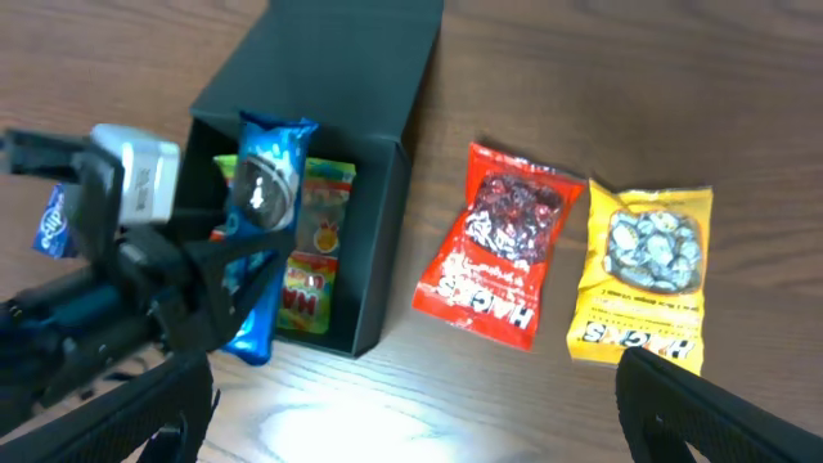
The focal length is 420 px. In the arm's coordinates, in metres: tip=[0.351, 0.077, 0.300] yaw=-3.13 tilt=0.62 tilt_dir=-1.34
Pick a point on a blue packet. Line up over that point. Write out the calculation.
Blue packet: at (264, 203)
Going straight down, the gripper lands at: (457, 322)
Gap right in the image ≈ -0.117 m
Gap up in the image ≈ 0.079 m
Image right, in the arm's axes = (cos(yaw), sin(yaw)) = (cos(-3.13), sin(-3.13)) = (-1.000, -0.012)
Image up, in the arm's axes = (-sin(yaw), cos(yaw)) = (0.012, -1.000)
Move = gap right × image right + gap up × image up = -0.117 × (-1.000, -0.012) + 0.079 × (0.012, -1.000) = (0.118, -0.078) m
Target = tip + move = (0.351, 0.077) + (0.118, -0.078) = (0.469, -0.001) m
Length of the move = √(0.118² + (-0.078)²) = 0.141 m
Already lined up (within 0.02 m)? 0.141 ≥ 0.02, so no
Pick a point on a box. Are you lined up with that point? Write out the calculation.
Box: at (327, 62)
Going straight down, the gripper lands at: (457, 322)
Gap right in the image ≈ -0.122 m
Gap up in the image ≈ 0.248 m
Image right, in the arm's axes = (cos(yaw), sin(yaw)) = (cos(-3.13), sin(-3.13)) = (-1.000, -0.012)
Image up, in the arm's axes = (-sin(yaw), cos(yaw)) = (0.012, -1.000)
Move = gap right × image right + gap up × image up = -0.122 × (-1.000, -0.012) + 0.248 × (0.012, -1.000) = (0.125, -0.247) m
Target = tip + move = (0.351, 0.077) + (0.125, -0.247) = (0.476, -0.170) m
Length of the move = √(0.125² + (-0.247)²) = 0.277 m
Lined up (within 0.02 m)? 0.277 ≥ 0.02, so no
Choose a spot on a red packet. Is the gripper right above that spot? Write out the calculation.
Red packet: at (481, 282)
Going straight down, the gripper lands at: (457, 322)
Gap right in the image ≈ 0.022 m
Gap up in the image ≈ 0.036 m
Image right, in the arm's axes = (cos(yaw), sin(yaw)) = (cos(-3.13), sin(-3.13)) = (-1.000, -0.012)
Image up, in the arm's axes = (-sin(yaw), cos(yaw)) = (0.012, -1.000)
Move = gap right × image right + gap up × image up = 0.022 × (-1.000, -0.012) + 0.036 × (0.012, -1.000) = (-0.022, -0.036) m
Target = tip + move = (0.351, 0.077) + (-0.022, -0.036) = (0.329, 0.041) m
Length of the move = √((-0.022)² + (-0.036)²) = 0.042 m
Lined up (within 0.02 m)? 0.042 ≥ 0.02, so no
